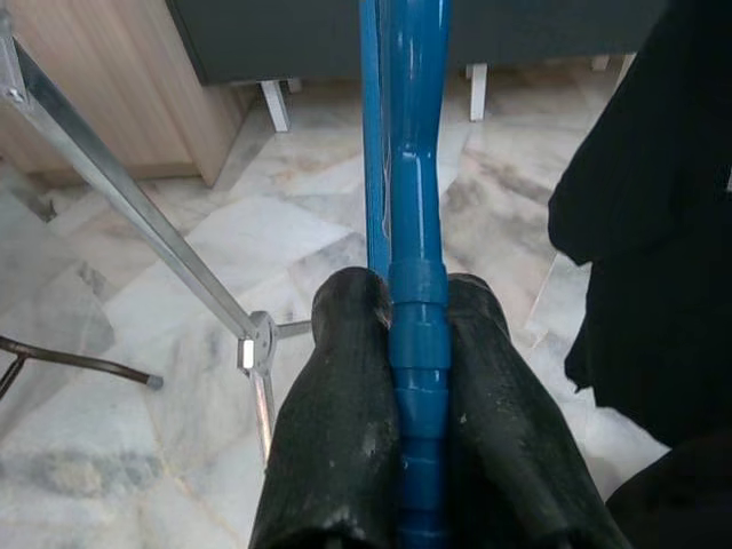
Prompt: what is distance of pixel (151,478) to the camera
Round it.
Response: Approx. 79 centimeters.

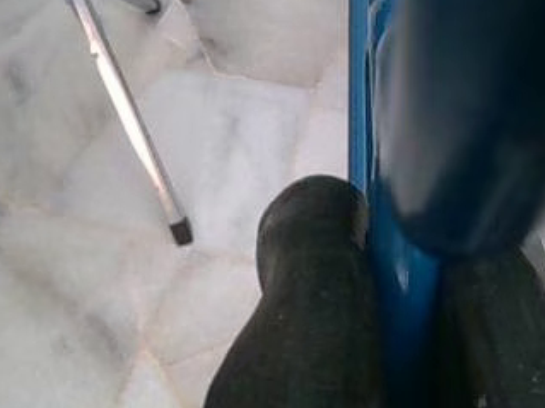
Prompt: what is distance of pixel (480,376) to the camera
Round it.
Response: Approx. 6 centimeters.

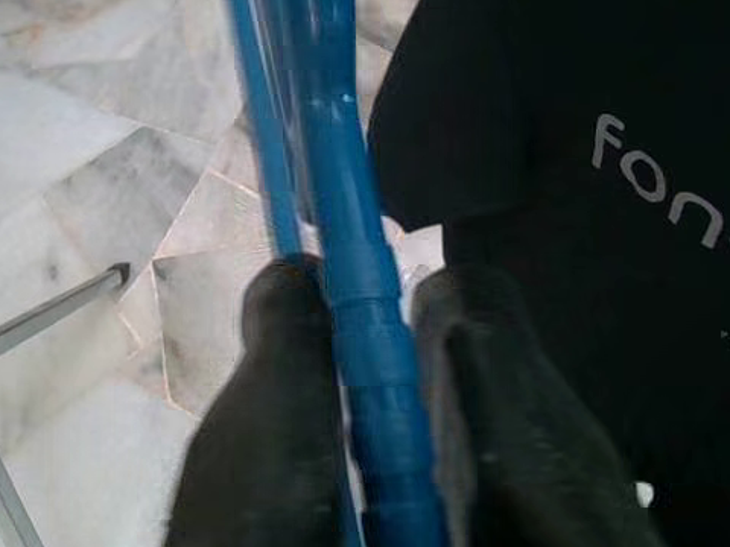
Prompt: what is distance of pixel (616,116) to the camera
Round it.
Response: Approx. 27 centimeters.

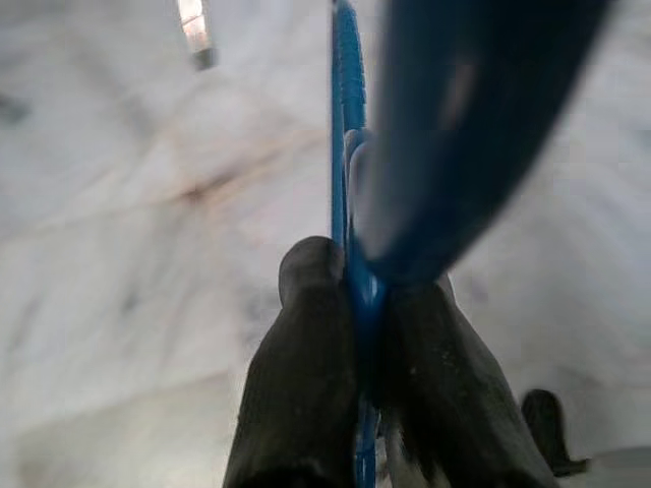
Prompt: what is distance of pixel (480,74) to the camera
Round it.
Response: Approx. 9 centimeters.

